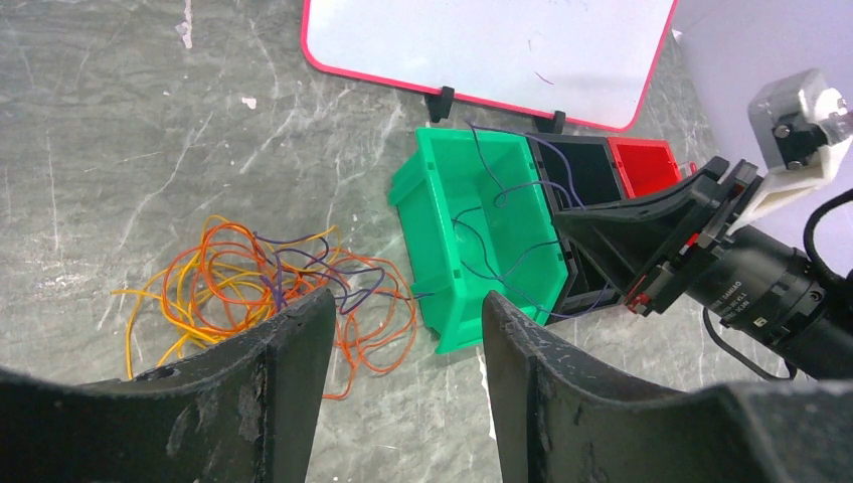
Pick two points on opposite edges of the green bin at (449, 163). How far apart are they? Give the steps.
True size ~ 13.1 cm
Edge pixels: (407, 248), (546, 206)
Size in the image = sqrt((546 - 407)**2 + (248 - 206)**2) = 145 px
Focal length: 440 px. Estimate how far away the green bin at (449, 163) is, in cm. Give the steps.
Depth = focal length * true size / size in the image = 440 * 13.1 / 145 = 39.8 cm
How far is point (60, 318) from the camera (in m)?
0.27
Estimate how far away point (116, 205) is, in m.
0.31
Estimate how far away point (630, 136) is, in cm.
64.3
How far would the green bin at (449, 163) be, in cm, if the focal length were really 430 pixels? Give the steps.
Depth = focal length * true size / size in the image = 430 * 13.1 / 145 = 38.8 cm
